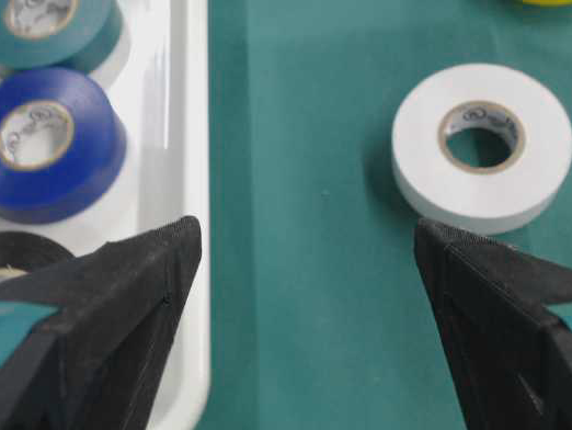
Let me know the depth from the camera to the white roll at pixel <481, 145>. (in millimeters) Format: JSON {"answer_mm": 318}
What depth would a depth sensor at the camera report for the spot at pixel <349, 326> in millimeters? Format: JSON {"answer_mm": 289}
